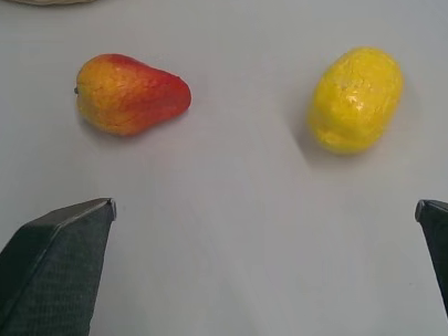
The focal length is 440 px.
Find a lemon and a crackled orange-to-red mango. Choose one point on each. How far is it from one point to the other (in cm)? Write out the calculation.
Lemon: pixel (357, 93), depth ≈ 26.3 cm
Crackled orange-to-red mango: pixel (126, 96), depth ≈ 26.8 cm
Difference in the image plane ≈ 14.0 cm
Depth difference = 26.8 − 26.3 = 0.5 cm
Total distance = √(difference in the image plane² + depth difference²) = √(14.0² + 0.5²) = 14.0 cm
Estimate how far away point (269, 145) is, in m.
0.301
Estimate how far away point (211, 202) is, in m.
0.284
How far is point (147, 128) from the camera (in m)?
0.308
